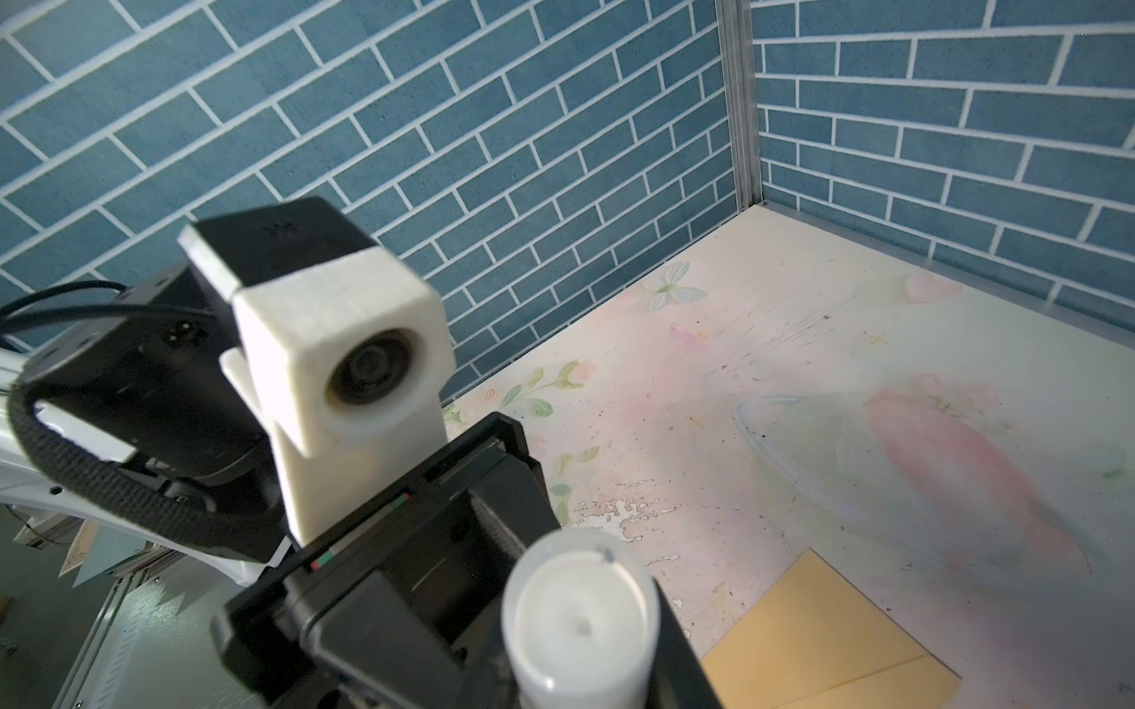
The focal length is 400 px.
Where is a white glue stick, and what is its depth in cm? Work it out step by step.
Pixel: (553, 646)
Opposite edges: (501, 618), (659, 618)
Size in the image = 659 - 501 = 158 px
Real size ≈ 2.5 cm
Depth = focal length * real size / size in the image = 400 * 2.5 / 158 = 6.3 cm
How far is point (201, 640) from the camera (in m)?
0.54
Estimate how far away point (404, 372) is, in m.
0.09
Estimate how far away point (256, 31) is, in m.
0.41
